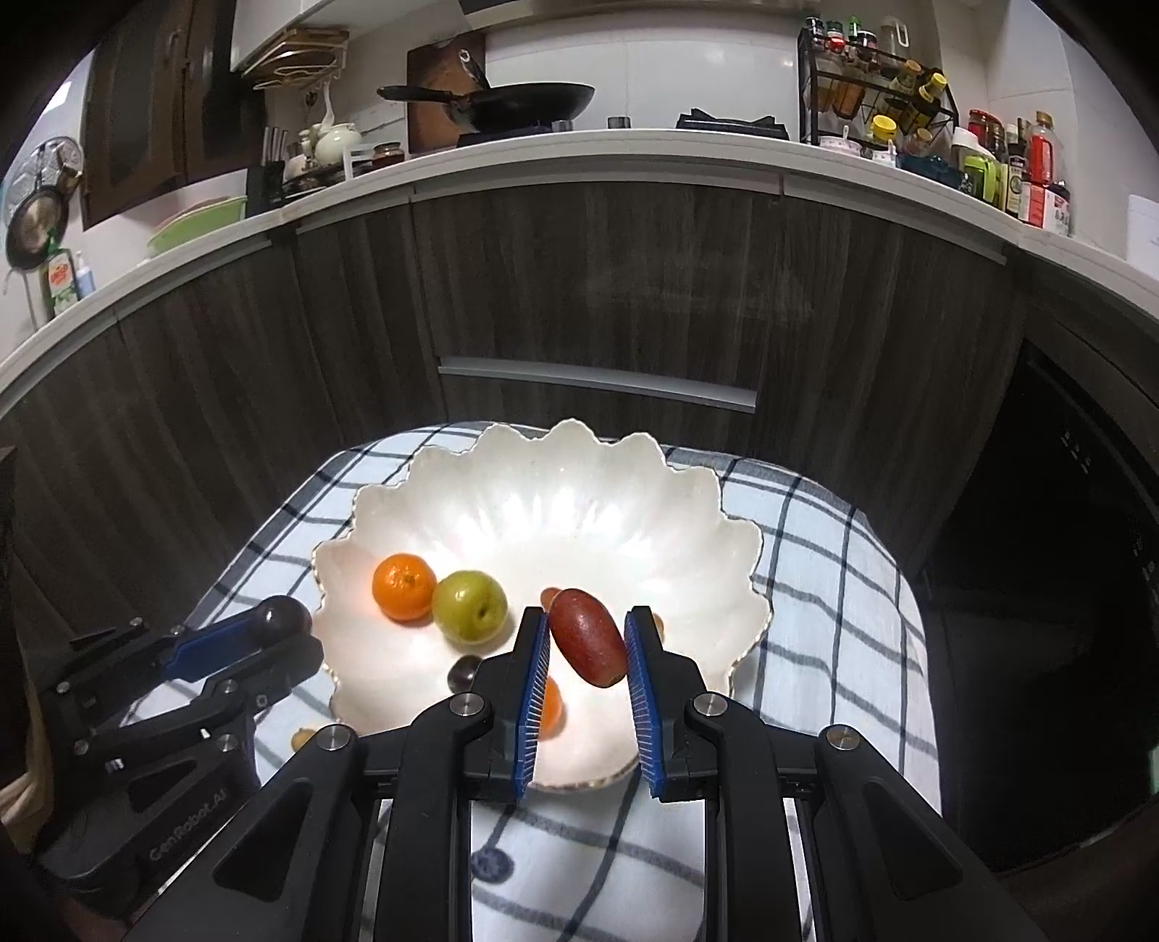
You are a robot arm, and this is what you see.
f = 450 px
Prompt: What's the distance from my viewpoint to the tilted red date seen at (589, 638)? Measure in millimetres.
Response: Close to 113 millimetres.

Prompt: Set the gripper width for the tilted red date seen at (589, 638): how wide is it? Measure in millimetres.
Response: I'd put it at 17 millimetres.

